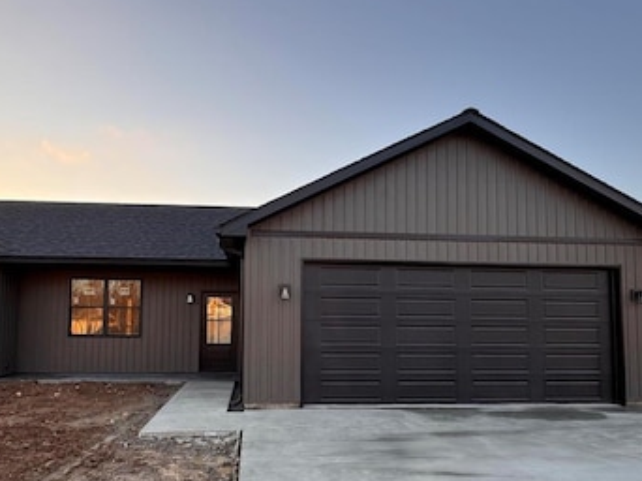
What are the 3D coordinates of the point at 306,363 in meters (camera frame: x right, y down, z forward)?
(-0.23, 1.89, 7.51)

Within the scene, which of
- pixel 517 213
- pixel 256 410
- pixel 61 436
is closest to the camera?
pixel 61 436

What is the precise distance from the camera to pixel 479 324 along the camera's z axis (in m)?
8.03

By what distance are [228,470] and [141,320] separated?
756 cm

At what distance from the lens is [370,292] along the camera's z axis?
309 inches

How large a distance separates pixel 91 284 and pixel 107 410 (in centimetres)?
493

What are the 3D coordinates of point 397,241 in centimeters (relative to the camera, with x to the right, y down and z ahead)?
(115, 6, 796)

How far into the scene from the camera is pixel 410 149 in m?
7.99

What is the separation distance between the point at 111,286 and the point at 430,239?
24.0ft

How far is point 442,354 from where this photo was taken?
25.7 feet

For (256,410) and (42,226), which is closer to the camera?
(256,410)

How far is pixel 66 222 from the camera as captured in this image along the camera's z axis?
12199 millimetres

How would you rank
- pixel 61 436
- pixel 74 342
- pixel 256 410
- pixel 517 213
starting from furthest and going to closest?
1. pixel 74 342
2. pixel 517 213
3. pixel 256 410
4. pixel 61 436

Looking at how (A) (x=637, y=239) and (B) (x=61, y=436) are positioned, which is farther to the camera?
(A) (x=637, y=239)

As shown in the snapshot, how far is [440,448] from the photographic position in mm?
5198

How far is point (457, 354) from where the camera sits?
7.88m

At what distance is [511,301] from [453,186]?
2.03 metres

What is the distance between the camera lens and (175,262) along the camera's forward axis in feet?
35.4

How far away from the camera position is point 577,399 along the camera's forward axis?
8048mm

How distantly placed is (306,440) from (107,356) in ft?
24.0

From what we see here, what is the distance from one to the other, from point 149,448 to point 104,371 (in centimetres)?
671

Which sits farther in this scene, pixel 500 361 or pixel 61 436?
pixel 500 361

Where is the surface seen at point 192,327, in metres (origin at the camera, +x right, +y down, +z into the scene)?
(-2.98, 2.05, 11.37)
